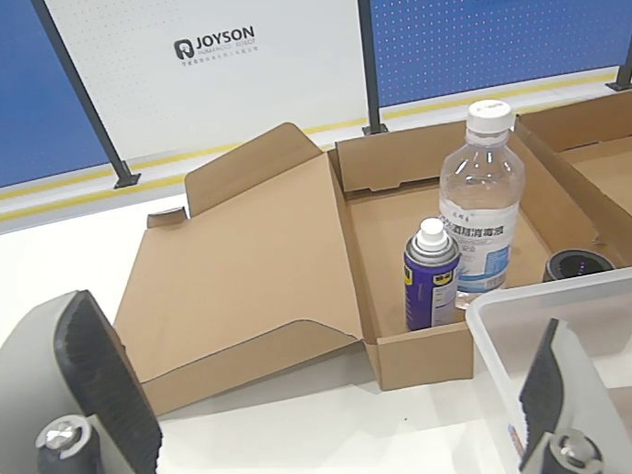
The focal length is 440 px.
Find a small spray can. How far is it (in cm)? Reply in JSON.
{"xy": [431, 253], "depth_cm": 32.9}
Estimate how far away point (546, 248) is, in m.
0.456
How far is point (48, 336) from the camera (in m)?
0.095
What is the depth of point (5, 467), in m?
0.090
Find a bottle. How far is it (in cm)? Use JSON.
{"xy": [484, 178], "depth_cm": 31.8}
